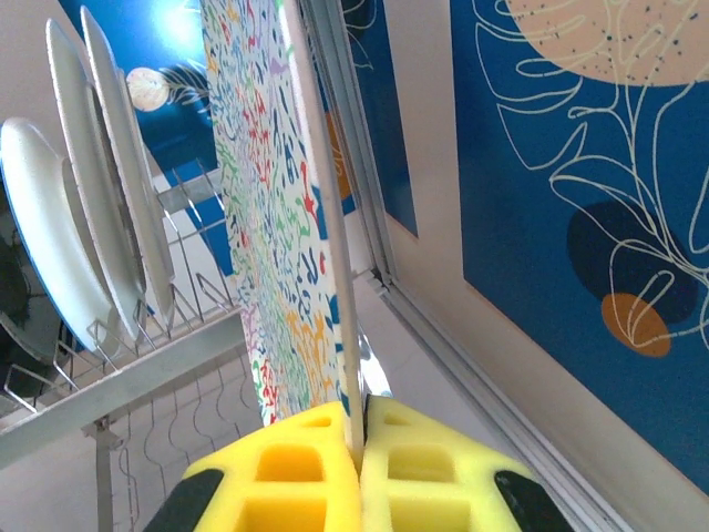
1. Say how far the surface at x=563, y=272 is from the surface at x=183, y=469. Use metres. Round it. Number only.
0.54
2. Say how far the surface at x=359, y=436 is from the surface at x=610, y=95. Use metres. Round it. Number only.
0.30
3. Say how far the surface at x=166, y=205 is from the surface at x=609, y=255. Use metres. Round it. Number only.
0.46
4. which is deeper the surface at x=468, y=243 or the surface at x=359, y=436
surface at x=468, y=243
